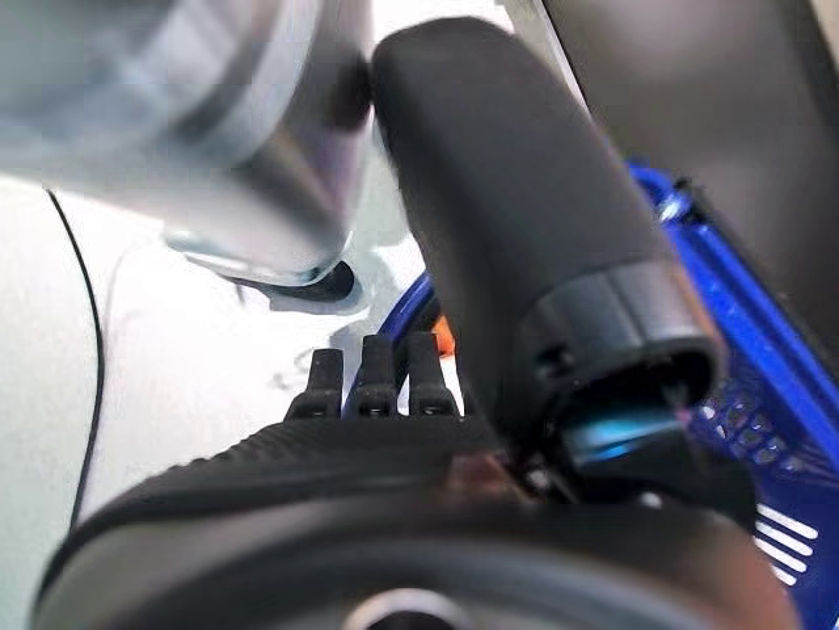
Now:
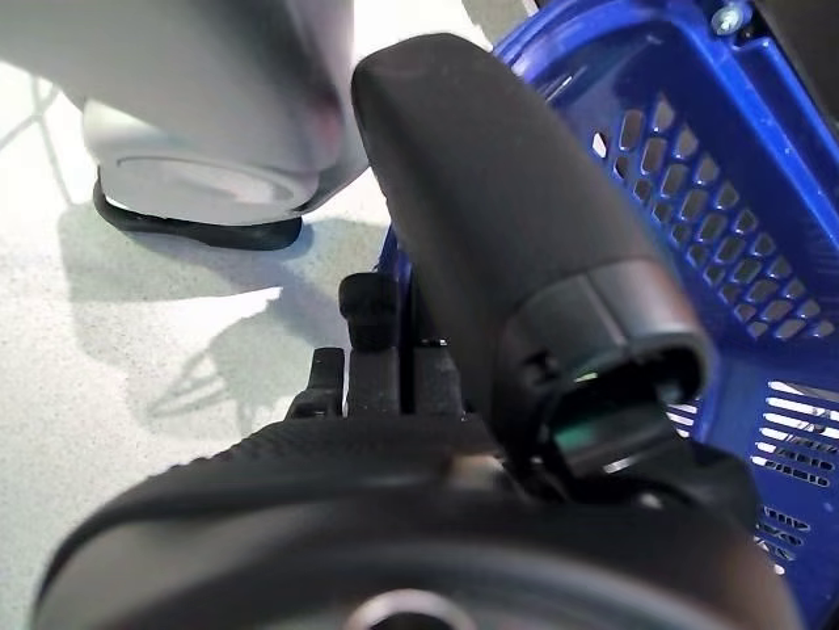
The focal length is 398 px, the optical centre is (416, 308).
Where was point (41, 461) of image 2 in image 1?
[128, 437]
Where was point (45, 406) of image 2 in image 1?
[139, 395]
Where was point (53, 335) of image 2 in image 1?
[155, 343]
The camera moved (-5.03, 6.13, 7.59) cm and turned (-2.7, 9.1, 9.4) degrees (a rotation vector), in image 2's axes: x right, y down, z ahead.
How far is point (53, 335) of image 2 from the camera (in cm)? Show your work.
Match in image 1: (155, 343)
Lens distortion: small
Without the rotation = (155, 343) rotated by (2.7, -9.1, -9.4) degrees = (65, 380)
Disparity in y = 380 - 335 = 45 px
Pixels from centre = 380 - 308 = 72 px
Depth = (focal length * move down - pixels from centre * move ahead) / disparity = (398 * 6.13 - 72 * 7.59) / 45 = (2439.74 - 546.48) / 45 = 1893.26 / 45 = 42.1 cm
